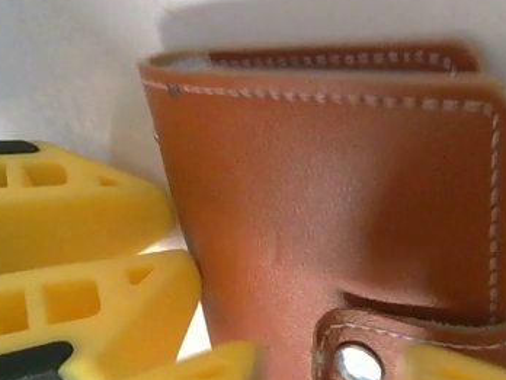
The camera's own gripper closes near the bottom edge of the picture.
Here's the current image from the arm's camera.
[request] how far forward along the gripper's pointing direction is the cover seen at (356, 366) relative to the finger tips
[reply] 0.3 inches
[request] Need the left-right offset of the cover seen at (356, 366) wrt the fingertips.
[reply] Right by 0.2 inches
